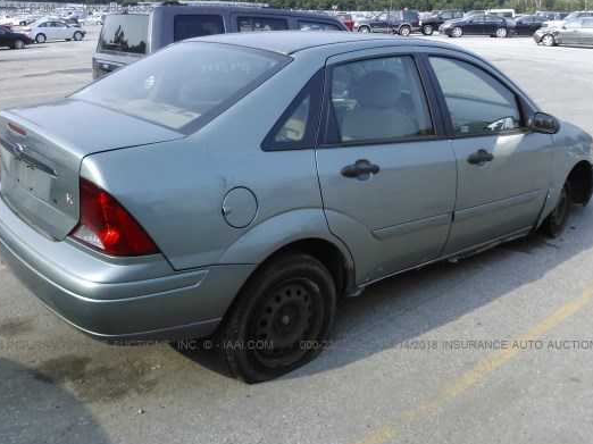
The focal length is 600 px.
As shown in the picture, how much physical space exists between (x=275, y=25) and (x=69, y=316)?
6318 millimetres

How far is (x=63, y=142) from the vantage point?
2.73 m

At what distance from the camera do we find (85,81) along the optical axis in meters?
15.8

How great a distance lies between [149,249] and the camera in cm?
258

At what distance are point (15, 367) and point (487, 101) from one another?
3.48 meters

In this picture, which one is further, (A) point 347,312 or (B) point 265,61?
(A) point 347,312

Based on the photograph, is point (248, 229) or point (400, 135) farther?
point (400, 135)

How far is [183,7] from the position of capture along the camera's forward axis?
7.32 meters

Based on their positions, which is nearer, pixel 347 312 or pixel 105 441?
pixel 105 441

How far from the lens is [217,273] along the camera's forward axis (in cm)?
275

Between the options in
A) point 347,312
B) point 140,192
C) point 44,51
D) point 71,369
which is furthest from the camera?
point 44,51

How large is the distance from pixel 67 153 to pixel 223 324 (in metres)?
1.07

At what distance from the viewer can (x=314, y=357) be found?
11.0 feet

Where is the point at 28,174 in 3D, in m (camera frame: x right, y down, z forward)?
(-1.34, -0.24, 3.00)

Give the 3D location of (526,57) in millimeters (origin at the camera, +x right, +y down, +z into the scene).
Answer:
(9039, -6474, 23630)

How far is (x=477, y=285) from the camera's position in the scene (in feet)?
14.0

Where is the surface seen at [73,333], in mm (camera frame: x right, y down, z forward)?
(-1310, 653, 3549)

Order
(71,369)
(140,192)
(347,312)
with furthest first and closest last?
1. (347,312)
2. (71,369)
3. (140,192)

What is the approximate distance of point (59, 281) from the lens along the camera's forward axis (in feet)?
8.72

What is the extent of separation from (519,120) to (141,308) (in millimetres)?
3124

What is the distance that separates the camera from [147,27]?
282 inches

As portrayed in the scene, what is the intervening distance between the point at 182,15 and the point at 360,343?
522cm

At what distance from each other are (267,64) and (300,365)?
165cm
